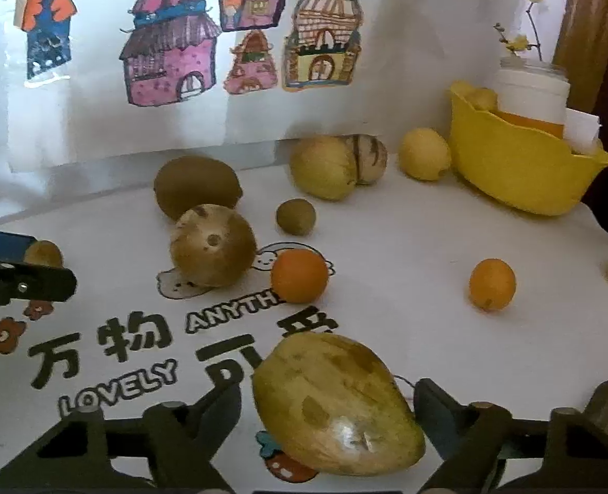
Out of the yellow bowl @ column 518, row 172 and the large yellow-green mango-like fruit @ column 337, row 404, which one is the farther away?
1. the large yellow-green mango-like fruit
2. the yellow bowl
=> 2. the yellow bowl
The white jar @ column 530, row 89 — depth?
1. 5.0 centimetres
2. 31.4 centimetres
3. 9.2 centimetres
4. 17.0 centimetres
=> 2. 31.4 centimetres
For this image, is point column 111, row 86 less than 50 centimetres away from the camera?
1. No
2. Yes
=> 2. Yes
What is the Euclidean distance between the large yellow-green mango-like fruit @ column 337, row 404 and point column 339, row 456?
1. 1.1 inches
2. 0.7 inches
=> 2. 0.7 inches
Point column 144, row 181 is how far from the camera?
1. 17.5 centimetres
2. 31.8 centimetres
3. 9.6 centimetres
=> 2. 31.8 centimetres
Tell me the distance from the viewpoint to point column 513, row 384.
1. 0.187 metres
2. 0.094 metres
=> 1. 0.187 metres
